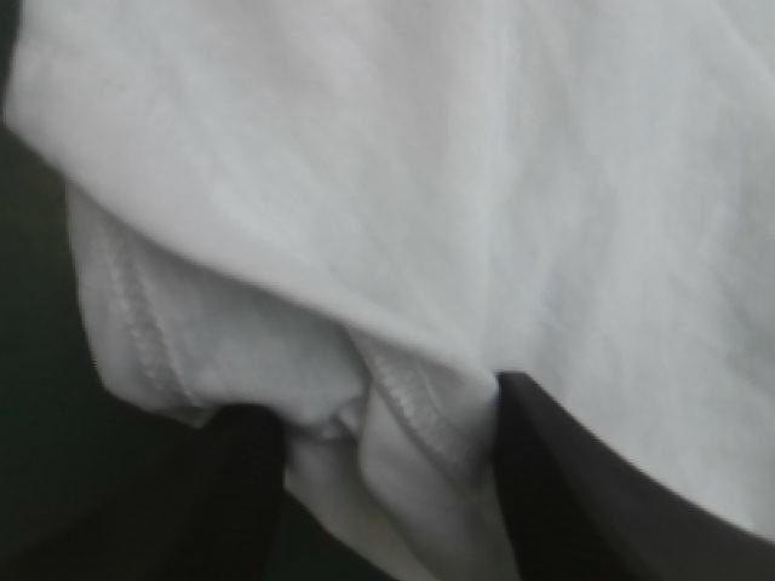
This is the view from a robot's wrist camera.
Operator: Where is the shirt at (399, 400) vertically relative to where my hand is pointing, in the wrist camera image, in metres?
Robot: 0.010 metres up
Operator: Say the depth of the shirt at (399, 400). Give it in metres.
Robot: 0.108 metres
